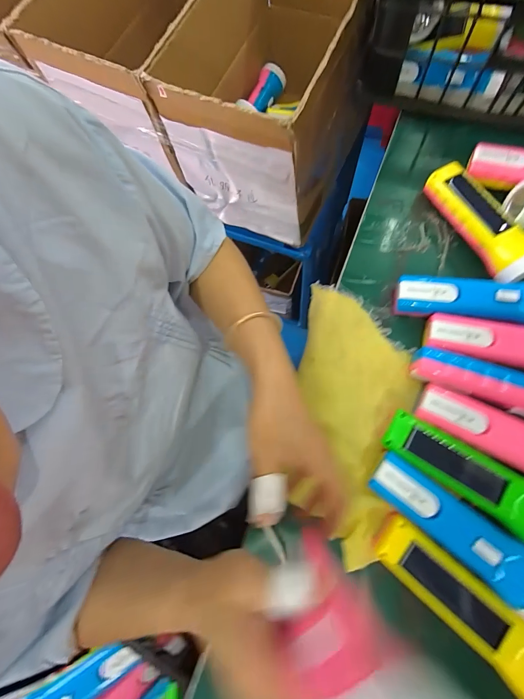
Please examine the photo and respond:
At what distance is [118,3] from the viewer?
0.59 metres

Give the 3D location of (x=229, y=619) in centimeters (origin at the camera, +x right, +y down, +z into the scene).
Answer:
(-1.7, 16.0, 19.6)

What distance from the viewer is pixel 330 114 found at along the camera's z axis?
0.40m

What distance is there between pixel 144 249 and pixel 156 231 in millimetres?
22

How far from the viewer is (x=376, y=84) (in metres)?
0.38

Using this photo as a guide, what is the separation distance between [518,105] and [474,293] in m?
0.28

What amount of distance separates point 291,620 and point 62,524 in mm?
148

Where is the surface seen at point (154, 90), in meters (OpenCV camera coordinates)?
(-0.133, -0.333, 0.368)

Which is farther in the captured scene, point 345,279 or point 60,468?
point 345,279

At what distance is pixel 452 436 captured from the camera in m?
0.29

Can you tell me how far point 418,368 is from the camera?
1.009 ft

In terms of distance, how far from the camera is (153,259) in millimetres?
217

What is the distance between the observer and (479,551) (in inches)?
10.34

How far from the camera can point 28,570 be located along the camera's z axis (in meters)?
0.21

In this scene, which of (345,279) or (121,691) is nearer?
(345,279)

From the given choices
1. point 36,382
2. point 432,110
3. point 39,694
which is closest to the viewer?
point 36,382

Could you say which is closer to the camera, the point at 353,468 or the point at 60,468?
the point at 60,468

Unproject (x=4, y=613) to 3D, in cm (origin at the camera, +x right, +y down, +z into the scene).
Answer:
(-15.7, 16.0, 21.2)

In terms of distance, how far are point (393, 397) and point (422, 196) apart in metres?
0.27

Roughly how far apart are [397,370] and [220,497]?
0.30 meters

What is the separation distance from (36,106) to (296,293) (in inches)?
29.91

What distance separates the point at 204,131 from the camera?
1.273 ft

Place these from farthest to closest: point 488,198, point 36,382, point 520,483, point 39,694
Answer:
point 39,694, point 488,198, point 520,483, point 36,382
